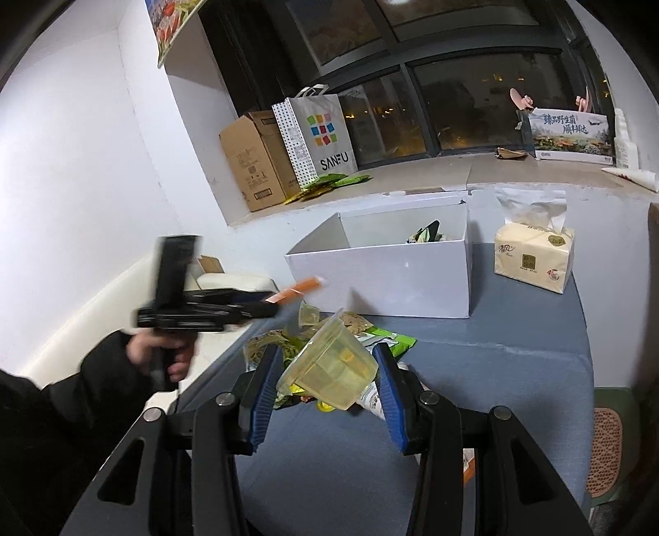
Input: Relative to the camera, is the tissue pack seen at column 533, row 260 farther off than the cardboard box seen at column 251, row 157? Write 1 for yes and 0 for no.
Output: 0
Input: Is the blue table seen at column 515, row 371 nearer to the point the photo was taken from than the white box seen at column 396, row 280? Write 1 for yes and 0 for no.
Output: 1
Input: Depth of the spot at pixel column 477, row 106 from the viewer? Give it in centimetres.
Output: 64.1
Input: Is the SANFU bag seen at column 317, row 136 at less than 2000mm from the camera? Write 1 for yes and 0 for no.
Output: 1
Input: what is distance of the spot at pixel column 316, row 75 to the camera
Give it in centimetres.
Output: 101.8
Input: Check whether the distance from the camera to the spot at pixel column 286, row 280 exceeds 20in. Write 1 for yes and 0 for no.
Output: 1
